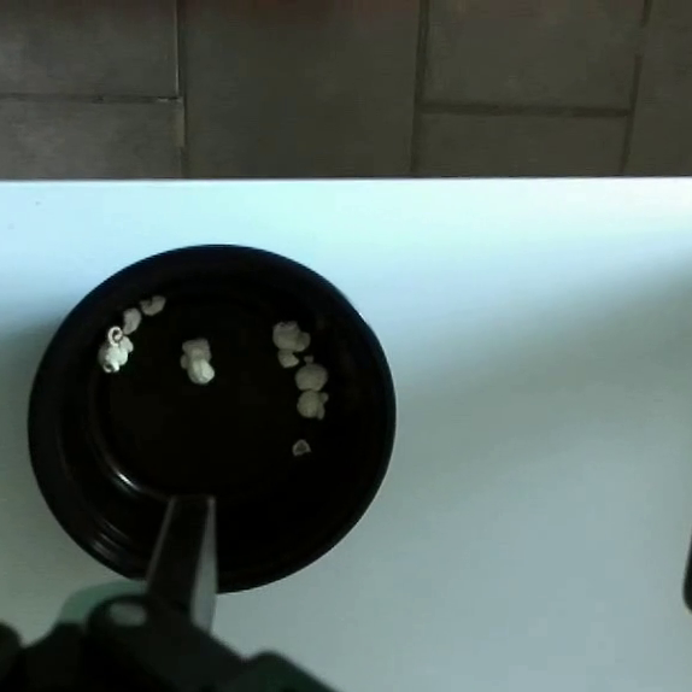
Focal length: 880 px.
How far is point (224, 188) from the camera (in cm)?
44.3
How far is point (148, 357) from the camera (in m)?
0.46
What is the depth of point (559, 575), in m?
0.56
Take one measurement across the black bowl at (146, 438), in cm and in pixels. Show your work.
True size ≈ 17.7 cm
Opposite edges: (31, 389), (392, 442)
Size in the image = √((392 − 31)² + (442 − 389)²) = 365 px
